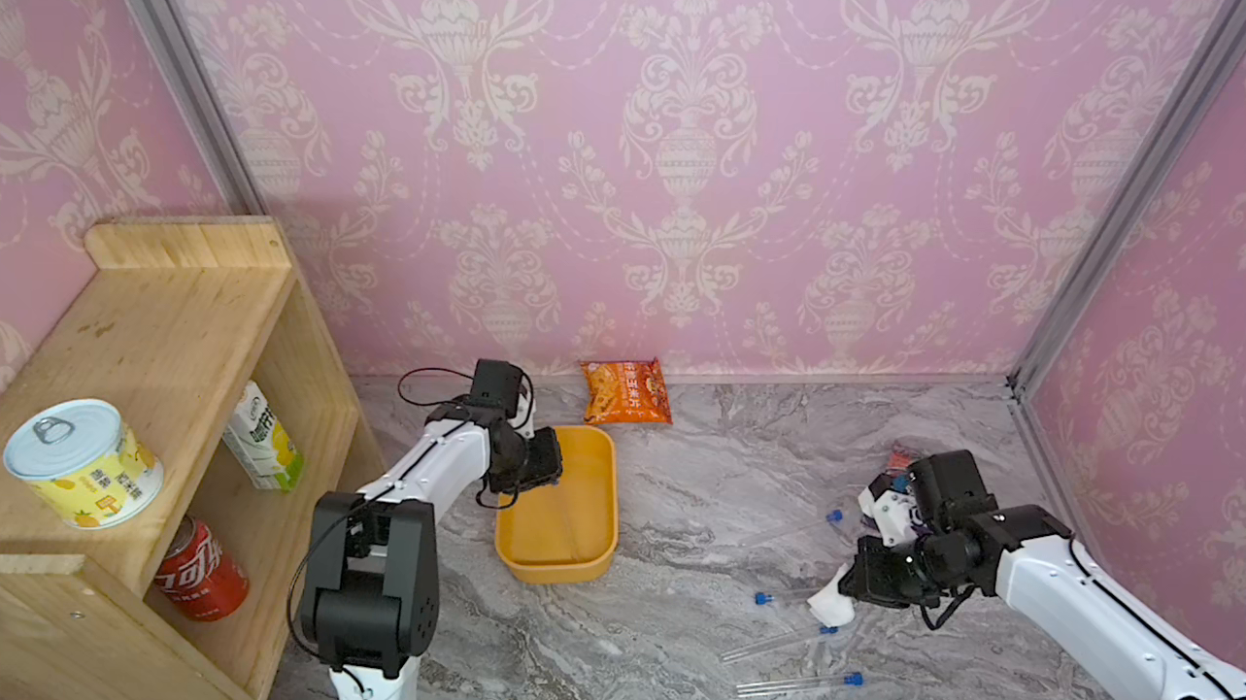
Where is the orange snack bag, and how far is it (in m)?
(617, 390), 1.162 m
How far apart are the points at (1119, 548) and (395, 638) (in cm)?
100.3
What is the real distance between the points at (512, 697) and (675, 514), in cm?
34.5
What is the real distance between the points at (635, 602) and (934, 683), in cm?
39.0
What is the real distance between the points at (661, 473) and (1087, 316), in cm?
70.1
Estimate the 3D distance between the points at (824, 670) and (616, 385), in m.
0.534
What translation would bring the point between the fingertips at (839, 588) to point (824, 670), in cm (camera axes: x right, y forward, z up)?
-0.6, 4.8, -11.2
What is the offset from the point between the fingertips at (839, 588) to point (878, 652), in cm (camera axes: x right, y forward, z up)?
6.8, 6.4, -9.5
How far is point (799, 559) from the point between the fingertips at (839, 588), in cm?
15.4
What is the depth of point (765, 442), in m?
1.150
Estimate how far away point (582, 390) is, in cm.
119.8
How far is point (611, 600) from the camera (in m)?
0.977
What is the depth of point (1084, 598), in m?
0.534
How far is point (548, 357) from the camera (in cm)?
123.3
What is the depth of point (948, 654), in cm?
92.2
